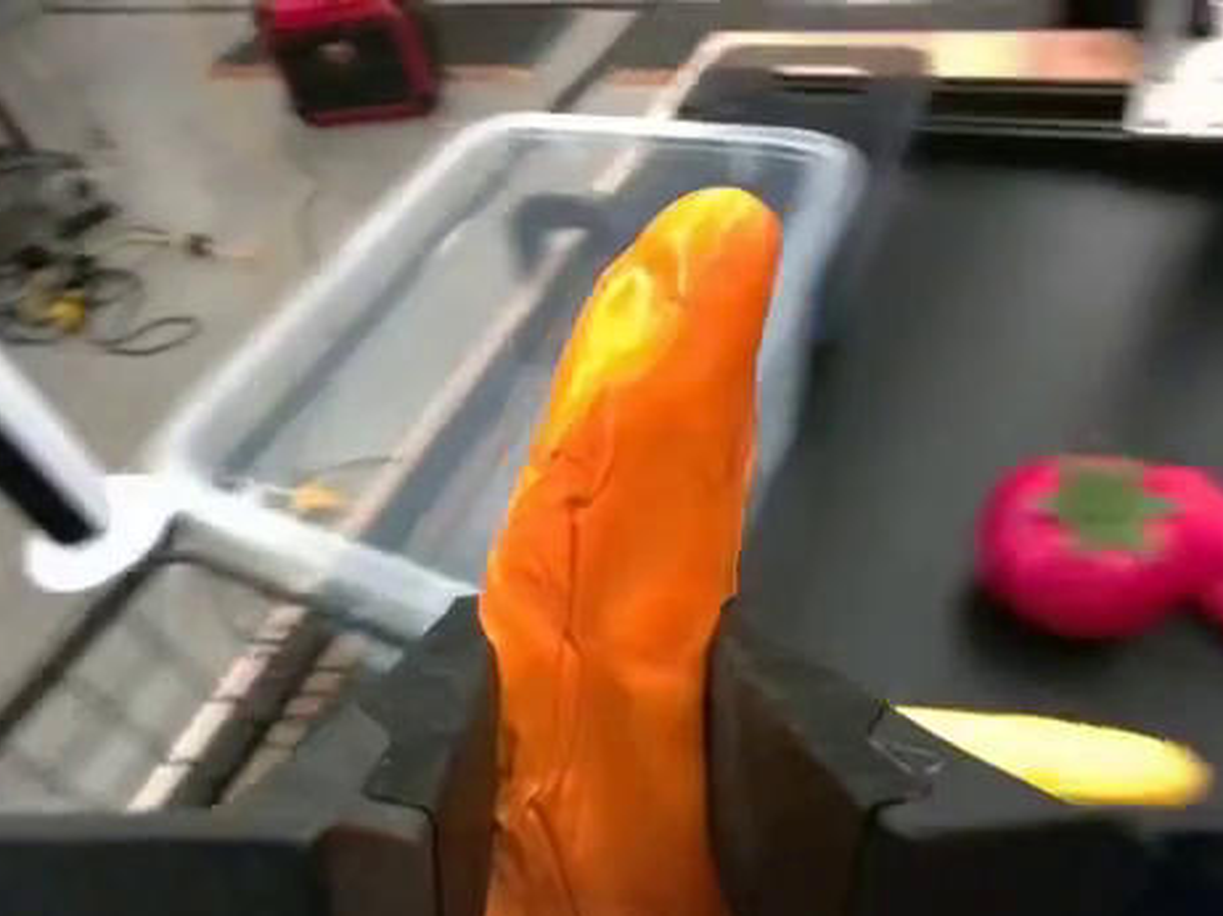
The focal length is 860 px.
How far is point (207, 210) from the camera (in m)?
2.633
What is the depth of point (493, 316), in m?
0.406
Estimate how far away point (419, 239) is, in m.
0.383
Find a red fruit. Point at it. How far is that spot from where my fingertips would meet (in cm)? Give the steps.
Where the fingertips would meet: pixel (595, 634), depth: about 11.0 cm
Red fruit: pixel (1094, 554), depth: about 30.0 cm
Ahead = object depth - fingertip depth = 30.0 - 11.0 = 19.0 cm
Right of the fingertips: about 19.4 cm
Down from the fingertips: about 0.6 cm
Straight-line distance = sqrt(ahead^2 + right^2 + down^2) = sqrt(19.0^2 + 19.4^2 + 0.6^2) = 27.2 cm
